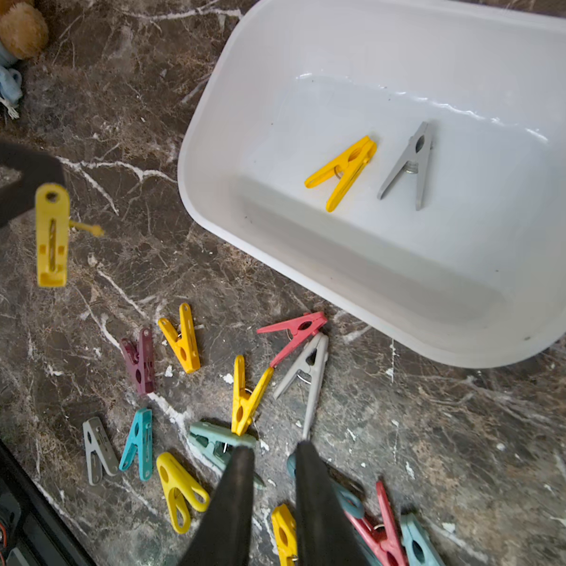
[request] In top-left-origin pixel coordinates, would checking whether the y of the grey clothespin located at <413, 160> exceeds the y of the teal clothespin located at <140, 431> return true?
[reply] no
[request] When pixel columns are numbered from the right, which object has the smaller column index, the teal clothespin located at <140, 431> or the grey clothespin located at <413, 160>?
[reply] the grey clothespin
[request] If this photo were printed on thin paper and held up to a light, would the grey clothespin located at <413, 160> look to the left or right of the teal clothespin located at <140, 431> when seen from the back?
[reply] left
